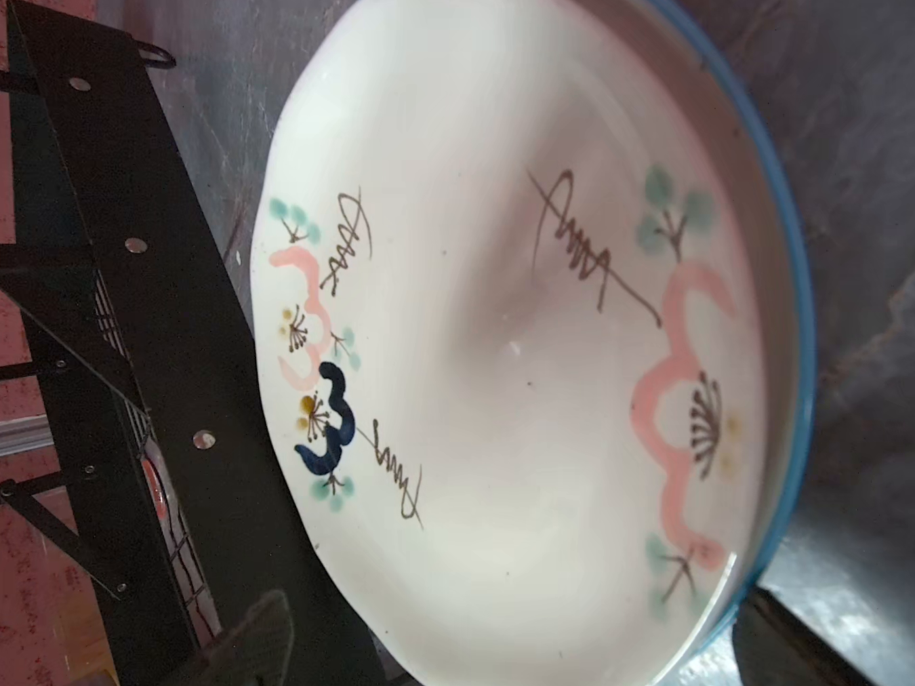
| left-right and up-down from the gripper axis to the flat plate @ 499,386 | Left: 0.0 inches and up: 0.7 inches. |
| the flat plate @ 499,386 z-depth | 5.4 inches. |
